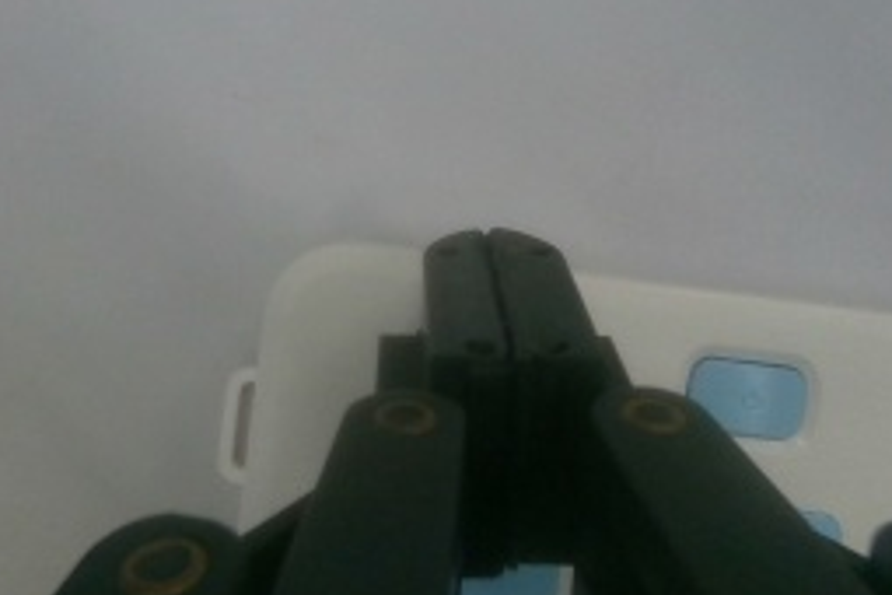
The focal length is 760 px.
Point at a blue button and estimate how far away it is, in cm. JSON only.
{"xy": [750, 397], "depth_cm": 11.6}
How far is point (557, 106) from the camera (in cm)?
14.5
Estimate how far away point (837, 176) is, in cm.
14.6
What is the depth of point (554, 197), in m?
0.145
